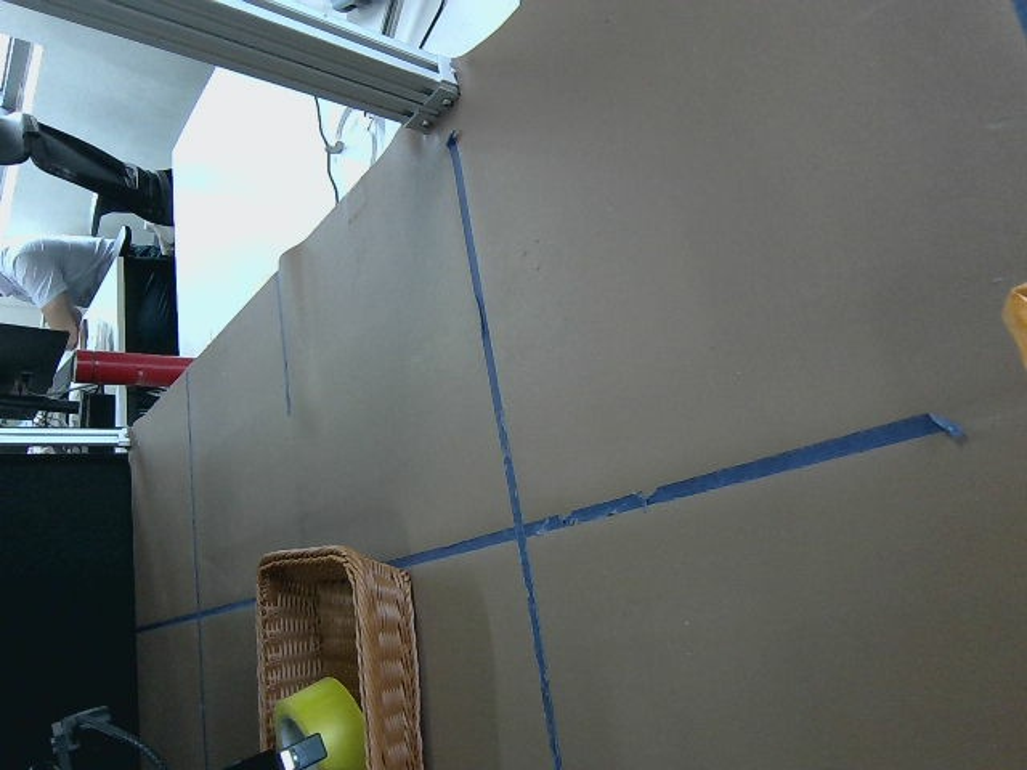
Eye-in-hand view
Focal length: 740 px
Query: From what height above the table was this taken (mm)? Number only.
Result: 362
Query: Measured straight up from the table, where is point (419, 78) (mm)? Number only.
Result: 44
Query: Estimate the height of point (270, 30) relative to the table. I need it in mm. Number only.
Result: 168
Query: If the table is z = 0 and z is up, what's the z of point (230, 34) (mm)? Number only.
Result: 192
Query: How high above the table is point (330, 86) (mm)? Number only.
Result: 106
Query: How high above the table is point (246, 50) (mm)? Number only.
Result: 177
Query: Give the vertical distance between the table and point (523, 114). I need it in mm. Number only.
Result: 0
